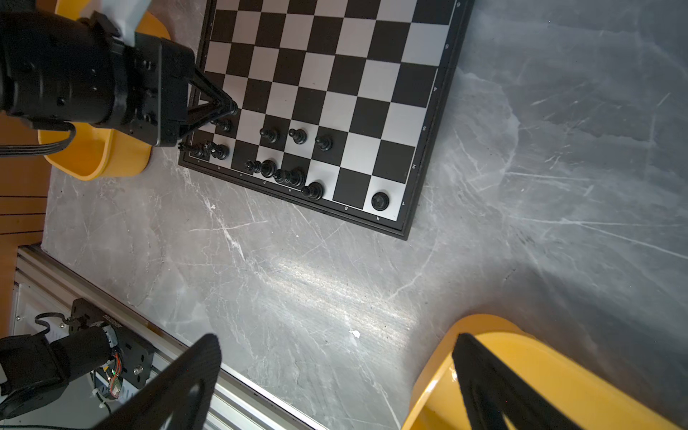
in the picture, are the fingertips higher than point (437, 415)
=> Yes.
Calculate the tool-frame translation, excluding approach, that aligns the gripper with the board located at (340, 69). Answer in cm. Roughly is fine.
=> The alignment correction needed for the board located at (340, 69) in the end effector's frame is 1 centimetre to the right and 10 centimetres up.
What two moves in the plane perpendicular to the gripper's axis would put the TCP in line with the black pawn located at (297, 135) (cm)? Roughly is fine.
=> Move the gripper 4 centimetres to the left and 4 centimetres up.
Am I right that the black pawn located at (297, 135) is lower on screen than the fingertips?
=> No.
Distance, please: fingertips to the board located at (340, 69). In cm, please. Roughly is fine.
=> Around 25 centimetres, I'd say.
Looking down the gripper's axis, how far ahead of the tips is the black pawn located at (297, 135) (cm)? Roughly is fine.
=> Close to 20 centimetres.
